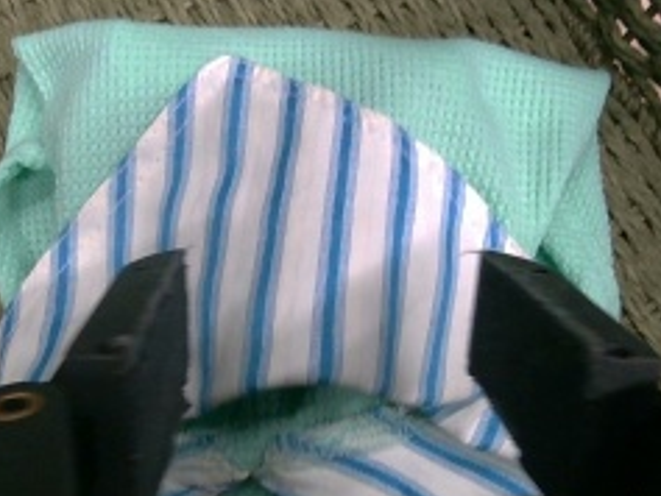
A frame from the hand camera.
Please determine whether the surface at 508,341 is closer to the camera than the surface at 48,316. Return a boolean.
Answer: true
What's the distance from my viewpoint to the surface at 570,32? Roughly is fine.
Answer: Its depth is about 205 mm.
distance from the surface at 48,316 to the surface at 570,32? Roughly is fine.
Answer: Around 181 mm, point to point.
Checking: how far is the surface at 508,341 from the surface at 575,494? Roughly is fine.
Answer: My estimate is 23 mm.
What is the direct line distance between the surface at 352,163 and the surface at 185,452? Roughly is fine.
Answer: Roughly 76 mm.
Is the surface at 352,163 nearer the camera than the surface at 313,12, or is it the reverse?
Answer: the surface at 352,163
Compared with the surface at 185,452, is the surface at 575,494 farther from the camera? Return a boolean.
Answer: false
